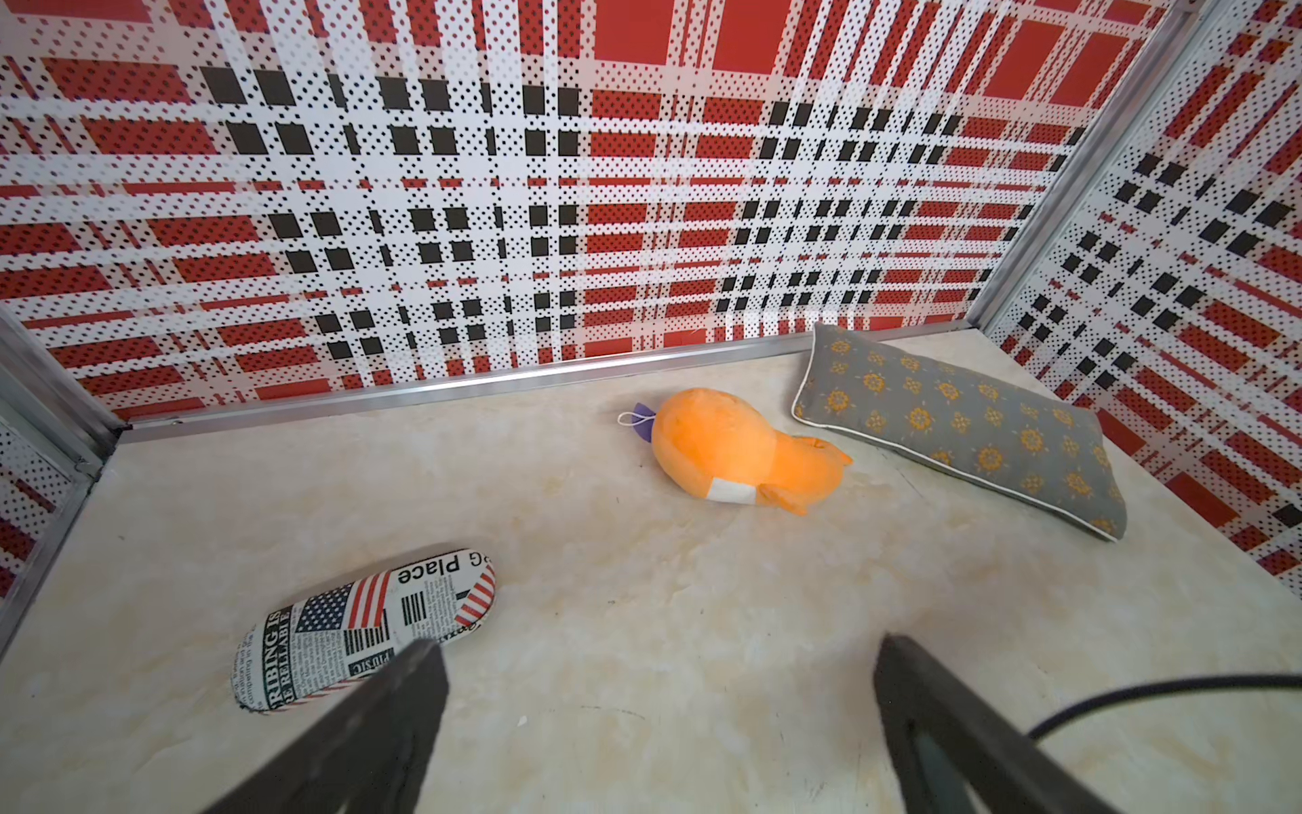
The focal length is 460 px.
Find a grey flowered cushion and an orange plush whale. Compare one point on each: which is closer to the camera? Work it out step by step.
Grey flowered cushion: at (978, 428), depth ≈ 52.2 cm
Orange plush whale: at (725, 456), depth ≈ 40.9 cm
Comparison: 40.9 < 52.2
Answer: orange plush whale
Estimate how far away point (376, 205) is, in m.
0.416
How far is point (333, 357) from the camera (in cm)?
50.2
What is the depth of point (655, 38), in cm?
40.3
